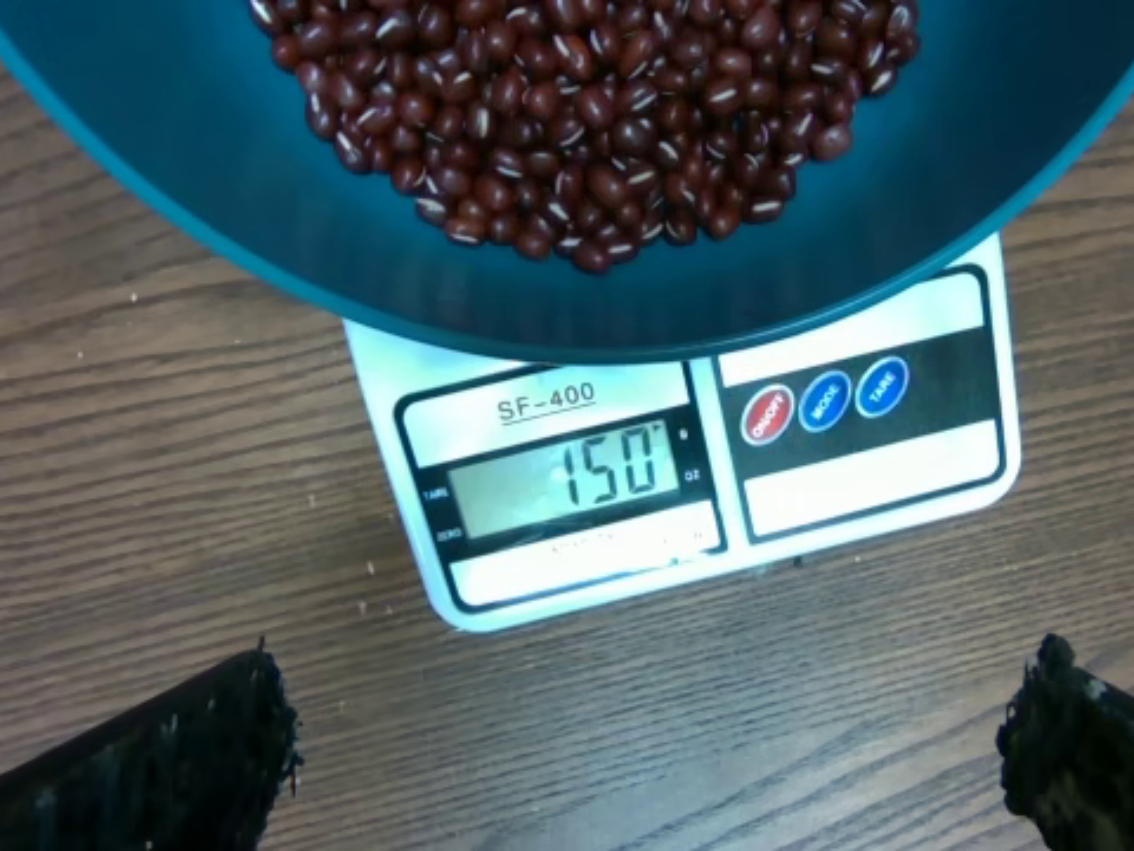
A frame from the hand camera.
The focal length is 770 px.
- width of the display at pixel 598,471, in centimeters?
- 1.7 centimeters
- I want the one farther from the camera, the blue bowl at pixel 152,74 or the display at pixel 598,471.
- The display
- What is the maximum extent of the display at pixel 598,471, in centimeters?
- 5.2 centimeters
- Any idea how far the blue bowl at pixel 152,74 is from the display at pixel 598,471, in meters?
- 0.112 meters
